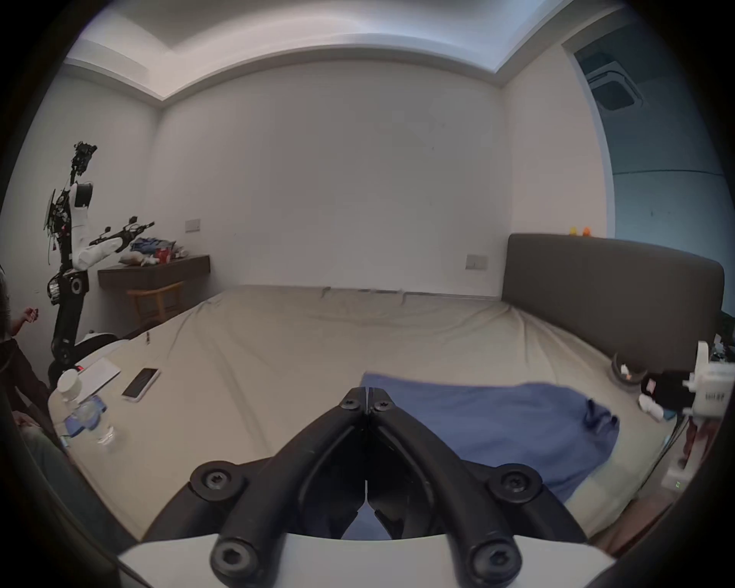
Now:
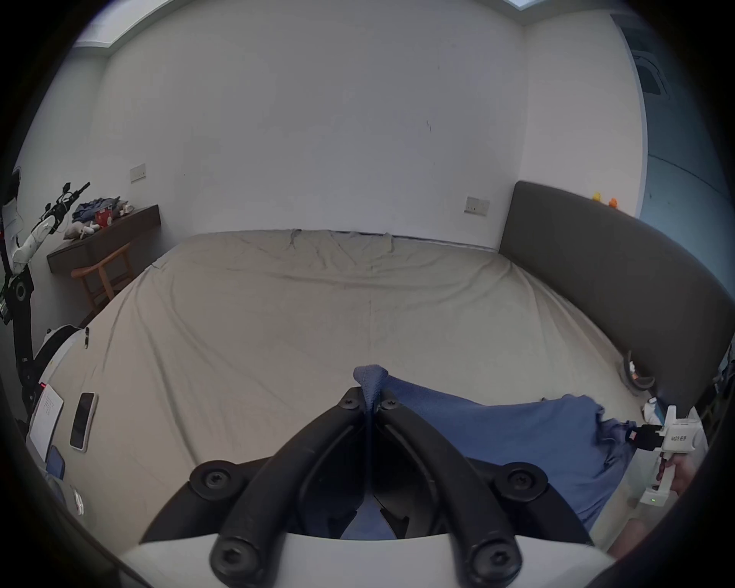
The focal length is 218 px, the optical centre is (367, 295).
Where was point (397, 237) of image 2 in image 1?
[409, 294]
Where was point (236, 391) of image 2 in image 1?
[282, 375]
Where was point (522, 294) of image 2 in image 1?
[513, 328]
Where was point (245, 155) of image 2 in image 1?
[286, 224]
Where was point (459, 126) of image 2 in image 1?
[454, 194]
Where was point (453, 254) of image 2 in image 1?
[455, 303]
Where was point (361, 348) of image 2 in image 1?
[370, 358]
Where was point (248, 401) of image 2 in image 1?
[290, 379]
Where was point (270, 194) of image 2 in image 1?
[305, 257]
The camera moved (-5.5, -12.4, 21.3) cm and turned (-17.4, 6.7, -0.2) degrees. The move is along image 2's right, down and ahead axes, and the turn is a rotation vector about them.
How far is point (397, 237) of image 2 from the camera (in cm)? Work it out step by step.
Same point in image 1: (409, 294)
Lens distortion: small
Corrected for the turn = (409, 294) rotated by (17.4, -6.7, 0.2) degrees = (384, 226)
Shift in x = 384 - 397 = -13 px
Pixels from centre = 384 - 367 = 17 px
Depth = (focal length * move right - pixels from centre * move ahead) / shift = (218 * (-5.5) - 17 * 21.3) / (-13) = (-1199 - 362.1) / (-13) = -1561.1 / (-13) = 120.1 cm
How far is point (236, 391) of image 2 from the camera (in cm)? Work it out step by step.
Same point in image 1: (282, 375)
Lens distortion: too large to triangulate
Estimated depth ~ 32.0 cm
